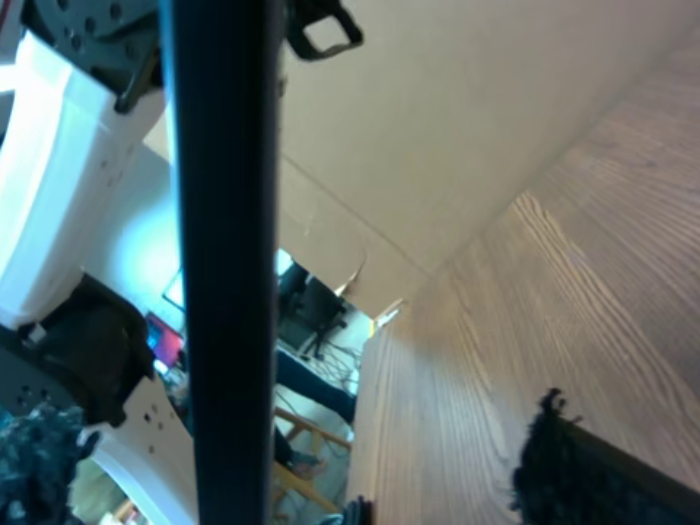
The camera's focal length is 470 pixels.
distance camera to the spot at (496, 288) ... 0.690 m.
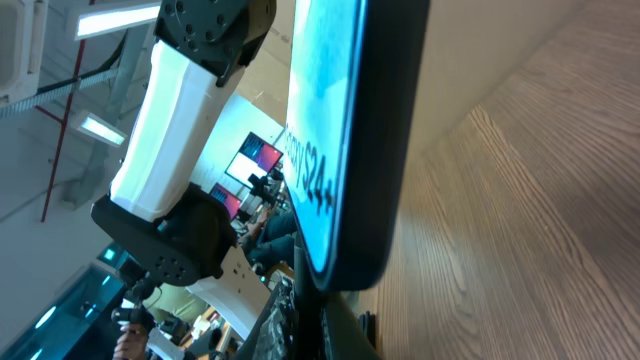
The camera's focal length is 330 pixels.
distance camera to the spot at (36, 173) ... 3.907 m.
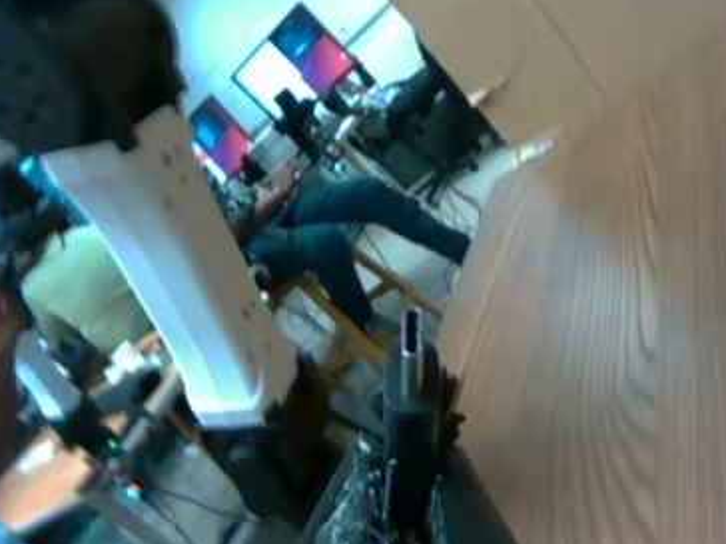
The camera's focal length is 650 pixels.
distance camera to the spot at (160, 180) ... 0.347 m.
